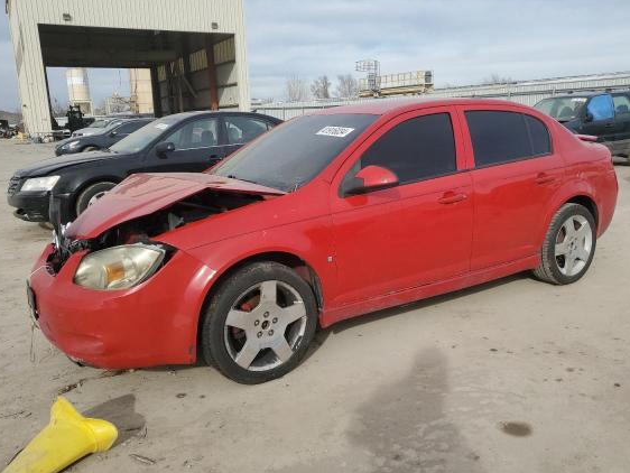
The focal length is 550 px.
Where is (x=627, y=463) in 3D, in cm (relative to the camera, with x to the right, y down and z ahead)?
(138, 100, 239)

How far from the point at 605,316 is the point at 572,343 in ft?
2.08

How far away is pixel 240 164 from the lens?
4.22 meters

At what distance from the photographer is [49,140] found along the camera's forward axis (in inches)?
1128

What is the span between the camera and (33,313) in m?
3.26

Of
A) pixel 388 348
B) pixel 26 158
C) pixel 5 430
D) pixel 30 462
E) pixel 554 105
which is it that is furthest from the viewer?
pixel 26 158

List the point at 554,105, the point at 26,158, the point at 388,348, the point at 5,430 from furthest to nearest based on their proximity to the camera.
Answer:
the point at 26,158 → the point at 554,105 → the point at 388,348 → the point at 5,430

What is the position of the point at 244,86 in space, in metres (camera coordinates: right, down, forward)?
(-3.80, -8.12, 29.94)

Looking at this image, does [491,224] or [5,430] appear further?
[491,224]

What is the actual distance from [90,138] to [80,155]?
623 centimetres

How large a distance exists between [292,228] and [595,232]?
119 inches

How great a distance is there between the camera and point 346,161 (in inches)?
136

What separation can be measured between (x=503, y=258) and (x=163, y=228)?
2523 millimetres

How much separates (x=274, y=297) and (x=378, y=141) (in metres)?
1.25

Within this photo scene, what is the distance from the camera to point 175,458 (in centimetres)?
257

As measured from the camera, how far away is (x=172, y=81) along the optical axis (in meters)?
38.2

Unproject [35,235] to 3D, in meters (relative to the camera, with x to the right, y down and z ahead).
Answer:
(-3.72, -0.01, 7.38)

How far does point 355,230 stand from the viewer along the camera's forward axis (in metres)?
3.39

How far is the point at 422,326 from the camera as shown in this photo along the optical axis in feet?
12.9

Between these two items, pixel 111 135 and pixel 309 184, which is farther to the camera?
pixel 111 135

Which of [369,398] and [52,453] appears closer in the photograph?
[52,453]

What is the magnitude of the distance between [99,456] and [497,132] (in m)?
3.40

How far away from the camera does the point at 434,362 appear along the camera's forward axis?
340 cm
